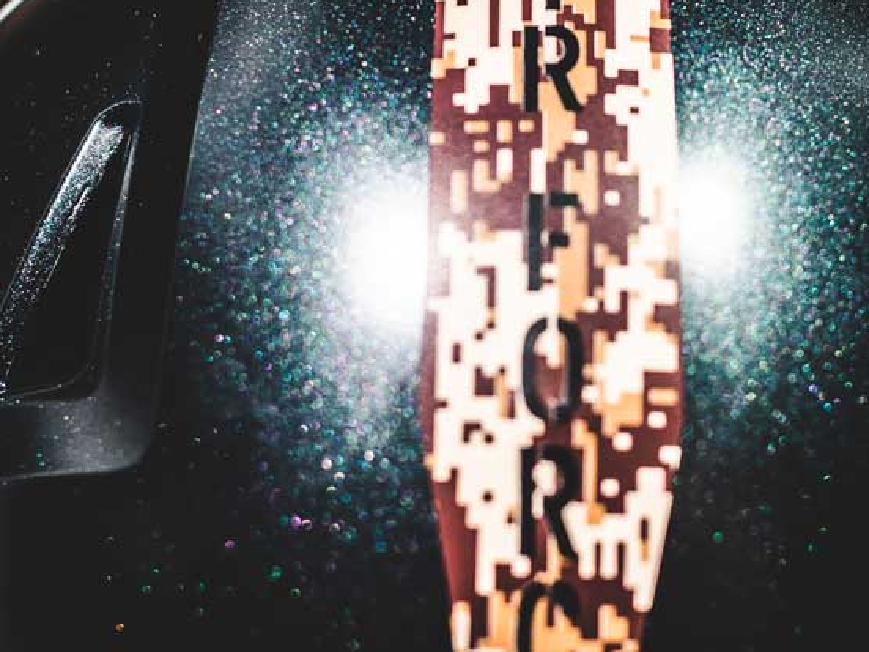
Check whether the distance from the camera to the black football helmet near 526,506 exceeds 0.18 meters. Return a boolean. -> True
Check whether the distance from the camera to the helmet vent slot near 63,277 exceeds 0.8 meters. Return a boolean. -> False
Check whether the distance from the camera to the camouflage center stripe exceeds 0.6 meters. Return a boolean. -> False
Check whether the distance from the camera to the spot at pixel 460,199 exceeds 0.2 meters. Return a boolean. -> True
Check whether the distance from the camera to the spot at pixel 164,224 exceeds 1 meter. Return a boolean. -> False
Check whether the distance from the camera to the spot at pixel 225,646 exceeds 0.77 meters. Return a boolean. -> False
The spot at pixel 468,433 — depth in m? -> About 0.450 meters.
